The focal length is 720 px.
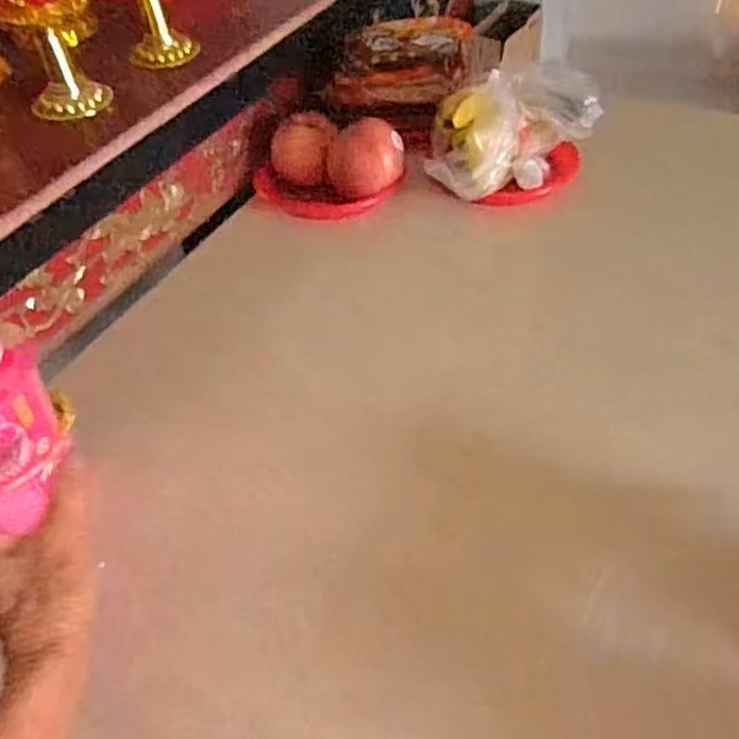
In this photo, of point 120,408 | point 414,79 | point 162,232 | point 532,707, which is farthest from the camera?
point 414,79

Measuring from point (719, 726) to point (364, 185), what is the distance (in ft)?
1.79

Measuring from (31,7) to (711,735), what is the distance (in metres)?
0.66

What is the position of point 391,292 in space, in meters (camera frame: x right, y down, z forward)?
(0.022, -0.074, 0.690)

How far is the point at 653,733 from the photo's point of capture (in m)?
0.39

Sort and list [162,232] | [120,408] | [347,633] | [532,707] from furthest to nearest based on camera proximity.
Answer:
[162,232] > [120,408] > [347,633] > [532,707]

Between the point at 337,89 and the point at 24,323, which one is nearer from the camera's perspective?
the point at 24,323

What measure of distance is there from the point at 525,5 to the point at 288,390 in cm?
186.6

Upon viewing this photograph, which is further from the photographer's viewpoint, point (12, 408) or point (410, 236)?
point (410, 236)

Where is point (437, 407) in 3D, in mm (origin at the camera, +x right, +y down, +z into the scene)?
(55, 30, 576)

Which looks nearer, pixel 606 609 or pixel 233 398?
pixel 606 609

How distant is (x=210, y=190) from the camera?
2.462 feet

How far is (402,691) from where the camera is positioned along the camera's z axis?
0.42m

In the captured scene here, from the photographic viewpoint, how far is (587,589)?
44.7 centimetres

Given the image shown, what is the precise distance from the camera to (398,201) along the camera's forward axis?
0.77m

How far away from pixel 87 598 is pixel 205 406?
0.24 meters

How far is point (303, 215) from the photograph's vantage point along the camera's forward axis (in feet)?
2.51

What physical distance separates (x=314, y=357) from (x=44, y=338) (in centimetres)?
23.2

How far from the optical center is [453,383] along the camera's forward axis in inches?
23.47

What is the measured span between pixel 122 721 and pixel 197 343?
1.125 feet

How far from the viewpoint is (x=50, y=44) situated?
58.4 cm

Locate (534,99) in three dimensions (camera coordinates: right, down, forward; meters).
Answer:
(0.174, -0.286, 0.744)

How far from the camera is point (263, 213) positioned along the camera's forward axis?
0.77 m
